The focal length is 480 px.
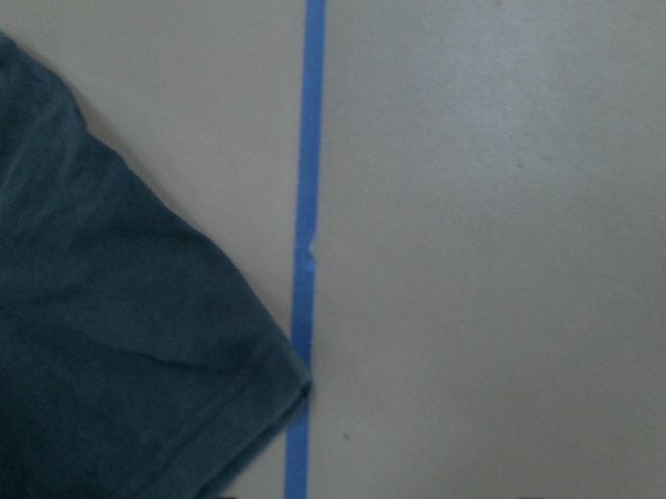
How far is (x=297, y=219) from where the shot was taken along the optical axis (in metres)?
0.215

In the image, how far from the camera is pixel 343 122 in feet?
0.713

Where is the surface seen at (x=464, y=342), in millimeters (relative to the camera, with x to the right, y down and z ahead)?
(52, 38, 192)

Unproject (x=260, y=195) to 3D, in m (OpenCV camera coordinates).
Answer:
(-0.034, -0.024, 0.221)

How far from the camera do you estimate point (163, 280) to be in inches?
8.79

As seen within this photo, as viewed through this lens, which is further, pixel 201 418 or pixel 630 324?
pixel 201 418

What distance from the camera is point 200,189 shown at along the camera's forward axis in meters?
0.229

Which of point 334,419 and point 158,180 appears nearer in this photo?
point 334,419

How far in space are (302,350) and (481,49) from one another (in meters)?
0.151

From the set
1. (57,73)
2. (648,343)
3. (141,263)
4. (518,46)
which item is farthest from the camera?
(57,73)

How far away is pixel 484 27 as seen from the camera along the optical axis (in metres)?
0.209

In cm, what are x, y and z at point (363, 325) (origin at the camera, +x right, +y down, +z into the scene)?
(1.2, 3.3, 20.2)

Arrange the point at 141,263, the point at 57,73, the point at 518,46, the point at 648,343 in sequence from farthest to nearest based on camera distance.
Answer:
the point at 57,73
the point at 141,263
the point at 518,46
the point at 648,343

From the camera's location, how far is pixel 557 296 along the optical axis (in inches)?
7.36

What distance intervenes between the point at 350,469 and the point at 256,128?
6.13 inches

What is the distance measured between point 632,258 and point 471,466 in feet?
0.330

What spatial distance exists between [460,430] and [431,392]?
0.70 inches

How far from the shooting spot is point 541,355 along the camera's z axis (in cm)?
18.5

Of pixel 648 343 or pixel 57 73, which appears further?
pixel 57 73

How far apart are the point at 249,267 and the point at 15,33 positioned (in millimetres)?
199

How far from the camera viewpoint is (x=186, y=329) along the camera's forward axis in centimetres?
21.6

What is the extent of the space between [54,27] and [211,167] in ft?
0.432

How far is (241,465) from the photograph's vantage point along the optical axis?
20.4cm
